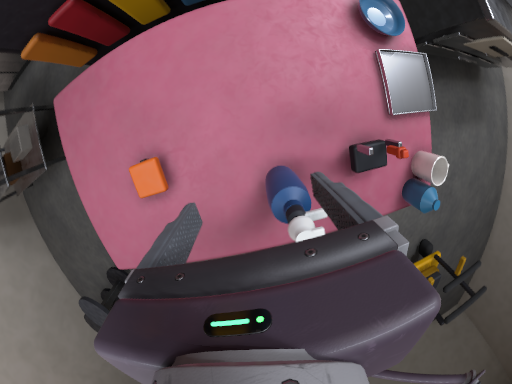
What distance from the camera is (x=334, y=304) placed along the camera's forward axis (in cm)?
4.3

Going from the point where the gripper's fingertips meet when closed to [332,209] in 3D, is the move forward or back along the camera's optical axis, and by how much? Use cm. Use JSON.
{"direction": "back", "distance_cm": 5.4}

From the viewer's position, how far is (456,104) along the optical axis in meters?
1.040

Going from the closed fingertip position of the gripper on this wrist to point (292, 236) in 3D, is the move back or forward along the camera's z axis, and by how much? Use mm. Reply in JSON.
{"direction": "forward", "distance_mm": 79}

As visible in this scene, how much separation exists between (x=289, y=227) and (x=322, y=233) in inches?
1.81

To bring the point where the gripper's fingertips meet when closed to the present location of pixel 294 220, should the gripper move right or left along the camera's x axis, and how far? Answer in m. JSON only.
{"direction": "right", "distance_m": 0.054}

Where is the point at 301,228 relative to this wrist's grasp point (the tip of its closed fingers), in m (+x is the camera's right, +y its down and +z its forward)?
(0.060, 0.040, 0.064)

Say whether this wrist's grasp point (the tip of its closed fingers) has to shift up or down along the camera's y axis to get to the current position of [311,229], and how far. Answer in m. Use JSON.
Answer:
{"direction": "down", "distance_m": 0.042}

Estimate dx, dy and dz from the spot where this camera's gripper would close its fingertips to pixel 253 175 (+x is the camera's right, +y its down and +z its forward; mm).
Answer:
(-4, -47, 300)

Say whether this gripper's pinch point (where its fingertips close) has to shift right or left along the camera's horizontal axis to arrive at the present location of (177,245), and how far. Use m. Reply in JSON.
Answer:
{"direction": "left", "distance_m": 0.053}

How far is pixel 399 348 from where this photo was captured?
34 mm

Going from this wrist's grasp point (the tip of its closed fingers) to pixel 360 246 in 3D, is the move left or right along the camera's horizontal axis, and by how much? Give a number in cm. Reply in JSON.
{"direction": "right", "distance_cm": 3.8}

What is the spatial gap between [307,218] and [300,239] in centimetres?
3.2

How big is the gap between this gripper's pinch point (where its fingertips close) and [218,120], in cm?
31.8

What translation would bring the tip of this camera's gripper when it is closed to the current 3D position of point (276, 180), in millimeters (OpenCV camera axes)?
(41, -29, 193)

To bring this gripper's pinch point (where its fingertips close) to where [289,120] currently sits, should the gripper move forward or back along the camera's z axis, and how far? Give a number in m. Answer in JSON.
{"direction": "forward", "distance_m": 0.255}

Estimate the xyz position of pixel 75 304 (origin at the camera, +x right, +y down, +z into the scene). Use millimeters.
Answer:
(-2569, 1601, 1678)

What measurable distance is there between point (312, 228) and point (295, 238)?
28mm

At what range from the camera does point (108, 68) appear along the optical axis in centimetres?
37.0

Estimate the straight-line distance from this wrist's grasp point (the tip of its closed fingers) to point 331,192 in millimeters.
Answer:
77
